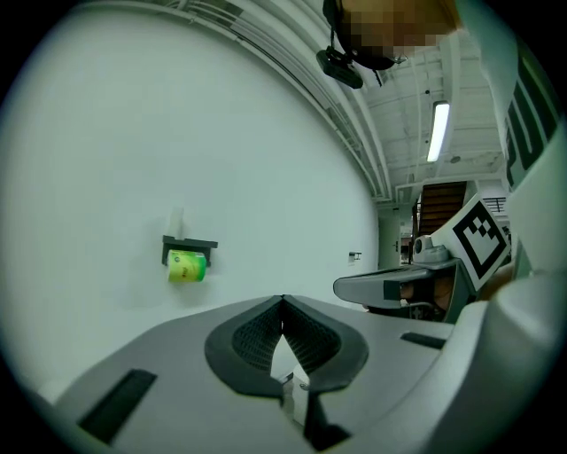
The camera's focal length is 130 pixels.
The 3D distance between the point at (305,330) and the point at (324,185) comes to 1217 mm.
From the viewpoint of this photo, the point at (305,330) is 72 mm away.
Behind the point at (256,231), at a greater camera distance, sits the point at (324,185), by 518 mm.
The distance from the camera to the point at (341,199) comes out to 1421 mm.
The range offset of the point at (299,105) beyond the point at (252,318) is 918 mm.
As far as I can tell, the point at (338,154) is 1525 mm from the camera.
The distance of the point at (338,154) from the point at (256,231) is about 1556 mm.
